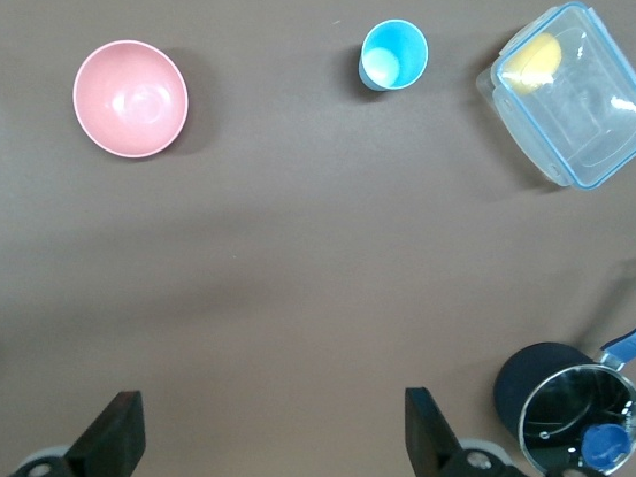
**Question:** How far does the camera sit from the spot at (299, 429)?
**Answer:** Around 66.1 cm.

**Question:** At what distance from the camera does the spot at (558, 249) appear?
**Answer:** Around 64.1 cm.

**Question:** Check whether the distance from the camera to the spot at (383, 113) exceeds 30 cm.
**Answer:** Yes.

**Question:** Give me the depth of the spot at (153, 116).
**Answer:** Around 55.4 cm.

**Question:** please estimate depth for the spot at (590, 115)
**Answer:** Around 56.1 cm.

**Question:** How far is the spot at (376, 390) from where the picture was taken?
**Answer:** Around 65.9 cm.

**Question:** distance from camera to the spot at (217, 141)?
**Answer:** Around 57.9 cm.

